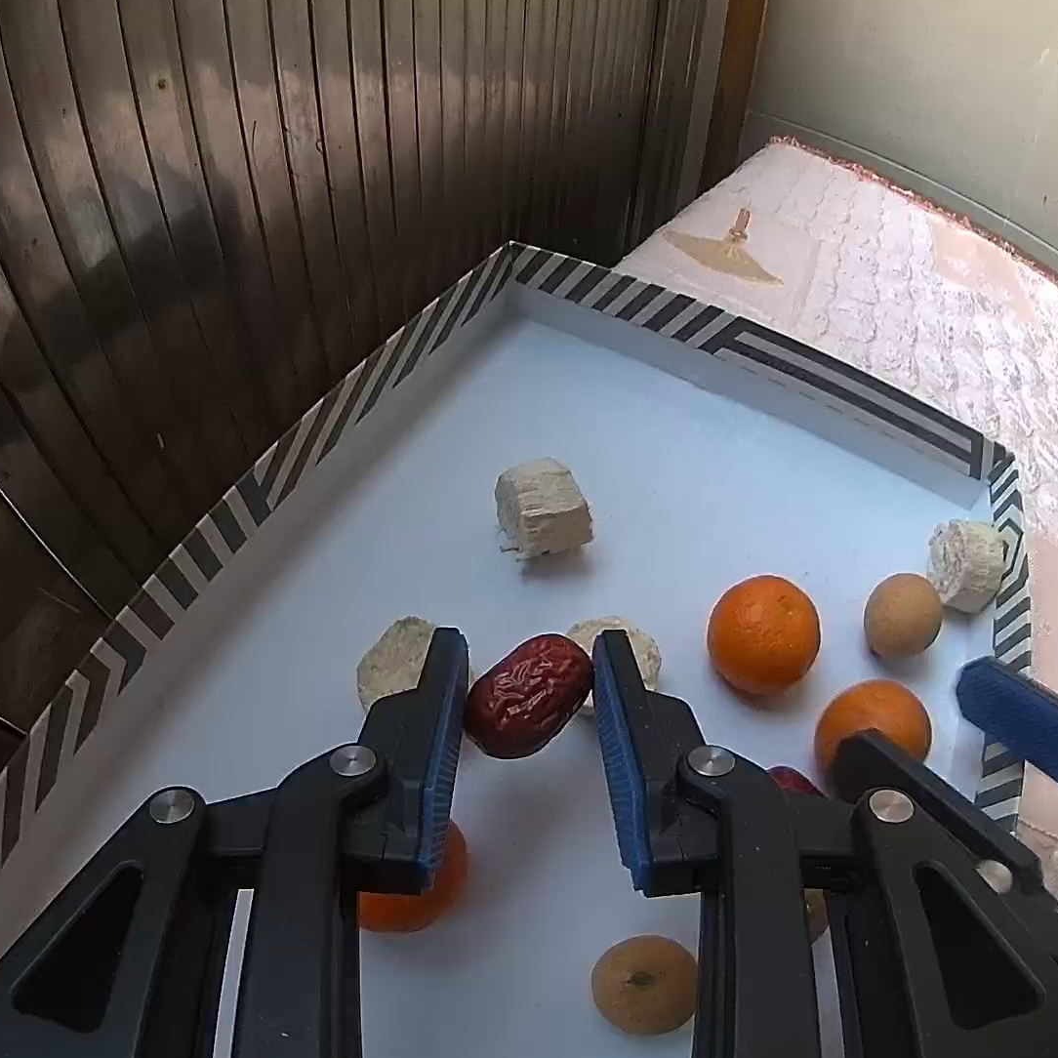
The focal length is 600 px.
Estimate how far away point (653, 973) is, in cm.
9.4
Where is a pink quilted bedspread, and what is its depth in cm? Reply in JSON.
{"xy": [1024, 360], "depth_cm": 28.6}
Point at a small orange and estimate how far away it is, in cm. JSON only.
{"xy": [764, 629], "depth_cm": 14.2}
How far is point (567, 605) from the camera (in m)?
0.172
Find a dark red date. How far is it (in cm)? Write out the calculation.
Position in the image: (525, 699)
Edge pixels: (477, 744), (580, 647)
Apparent size = √((580 - 477)² + (744 - 647)²) = 141 px
Real size ≈ 2.8 cm
Distance from the camera = focal length × real size / apparent size = 600 × 2.8 / 141 = 11.9 cm
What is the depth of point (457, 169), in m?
0.322
